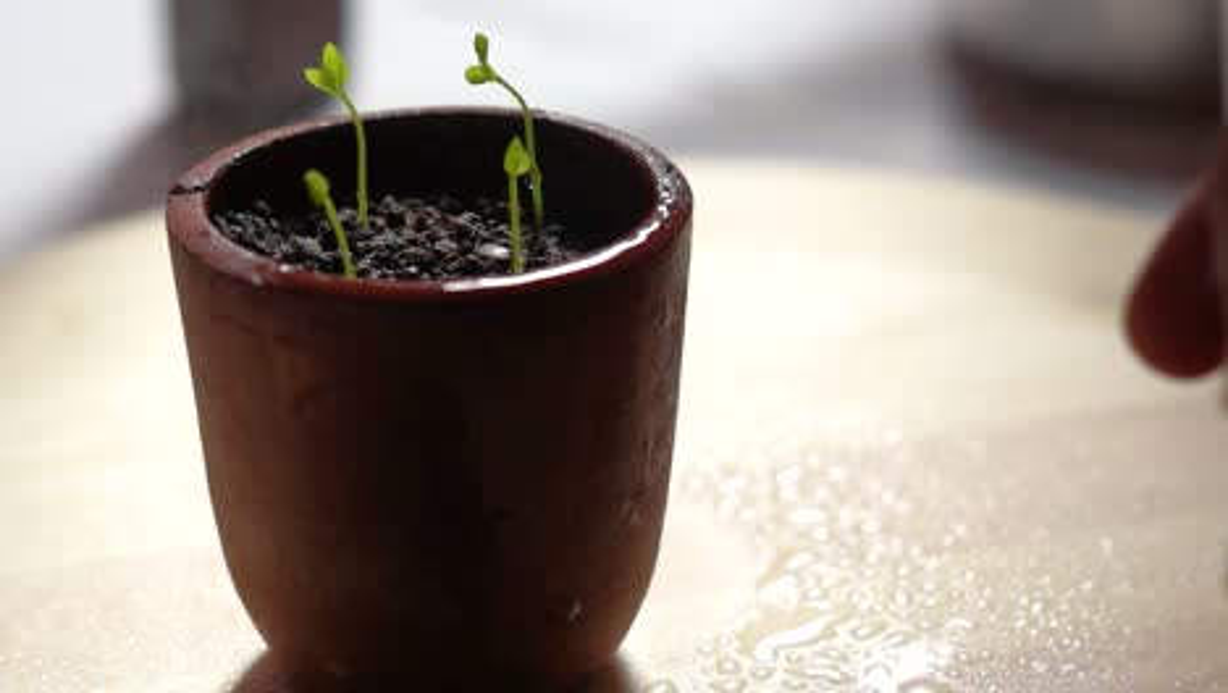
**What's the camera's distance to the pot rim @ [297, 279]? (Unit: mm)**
approximately 279 mm

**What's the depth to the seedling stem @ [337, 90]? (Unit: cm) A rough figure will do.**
approximately 31 cm

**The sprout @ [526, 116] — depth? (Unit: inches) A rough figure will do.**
approximately 12 in

